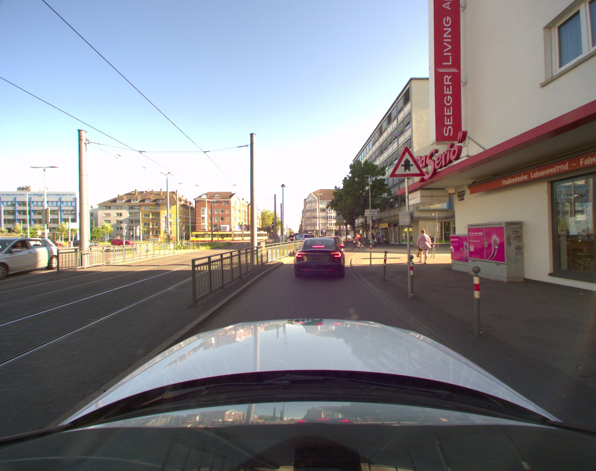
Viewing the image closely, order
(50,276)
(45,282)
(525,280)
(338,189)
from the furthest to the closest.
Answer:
(338,189) > (50,276) > (45,282) > (525,280)

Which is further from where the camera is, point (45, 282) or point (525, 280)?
point (45, 282)

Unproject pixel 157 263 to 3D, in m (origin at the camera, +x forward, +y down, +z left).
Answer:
(11.76, 1.55, 7.62)

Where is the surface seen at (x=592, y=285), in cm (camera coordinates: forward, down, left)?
(490, 112, -637)

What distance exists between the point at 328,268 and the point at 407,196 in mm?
5656

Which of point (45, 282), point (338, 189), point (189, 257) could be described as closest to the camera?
point (45, 282)

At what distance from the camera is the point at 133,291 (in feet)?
19.2

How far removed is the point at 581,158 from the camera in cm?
472

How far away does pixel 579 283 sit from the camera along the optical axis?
513cm

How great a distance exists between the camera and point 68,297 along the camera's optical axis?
531 cm

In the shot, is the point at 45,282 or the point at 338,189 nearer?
the point at 45,282

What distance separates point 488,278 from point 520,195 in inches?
101

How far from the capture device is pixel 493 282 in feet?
21.1

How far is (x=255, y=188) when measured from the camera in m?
11.2

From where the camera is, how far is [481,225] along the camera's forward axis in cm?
715

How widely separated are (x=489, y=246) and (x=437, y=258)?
6549 mm

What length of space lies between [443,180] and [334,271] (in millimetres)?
5156

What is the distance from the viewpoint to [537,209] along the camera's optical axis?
19.7ft

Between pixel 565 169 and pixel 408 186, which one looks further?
pixel 408 186

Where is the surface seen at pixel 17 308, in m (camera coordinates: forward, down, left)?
(4.57, 1.49, 5.83)

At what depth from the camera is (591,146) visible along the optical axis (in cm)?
468

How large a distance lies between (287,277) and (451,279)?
17.4 feet

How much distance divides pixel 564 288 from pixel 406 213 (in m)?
24.4
